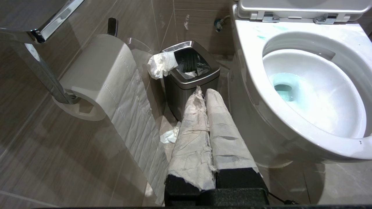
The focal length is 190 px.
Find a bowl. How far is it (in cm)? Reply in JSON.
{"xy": [305, 87], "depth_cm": 65.5}
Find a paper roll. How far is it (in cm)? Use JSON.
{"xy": [95, 78], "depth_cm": 21.8}
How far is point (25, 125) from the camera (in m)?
0.23
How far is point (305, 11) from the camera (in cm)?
59.1
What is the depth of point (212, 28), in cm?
106.1
